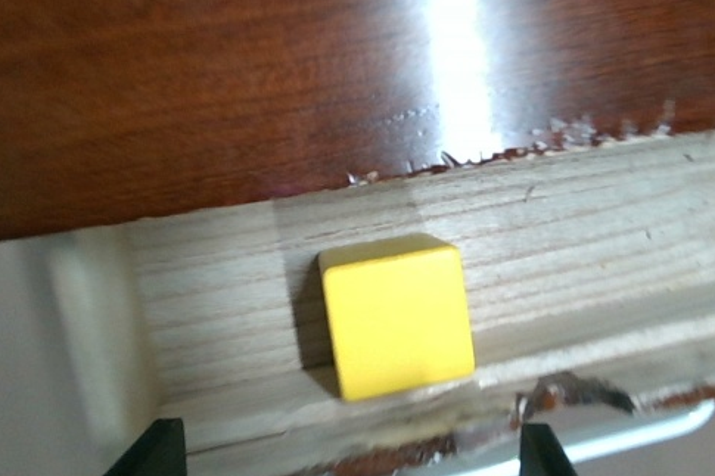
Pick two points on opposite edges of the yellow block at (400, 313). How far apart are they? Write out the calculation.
True size ≈ 5.0 cm
Opposite edges: (329, 326), (465, 303)
Apparent size = √((465 − 329)² + (326 − 303)²) = 138 px
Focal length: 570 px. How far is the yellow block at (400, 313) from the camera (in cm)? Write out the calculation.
Depth = focal length × true size ÷ apparent size = 570 × 5.0 ÷ 138 = 20.7 cm
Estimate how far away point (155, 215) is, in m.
0.151
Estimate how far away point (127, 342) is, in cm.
21.0
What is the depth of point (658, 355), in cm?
22.6
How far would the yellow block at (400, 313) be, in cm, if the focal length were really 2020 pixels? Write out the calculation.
Depth = focal length × true size ÷ apparent size = 2020 × 5.0 ÷ 138 = 73.2 cm
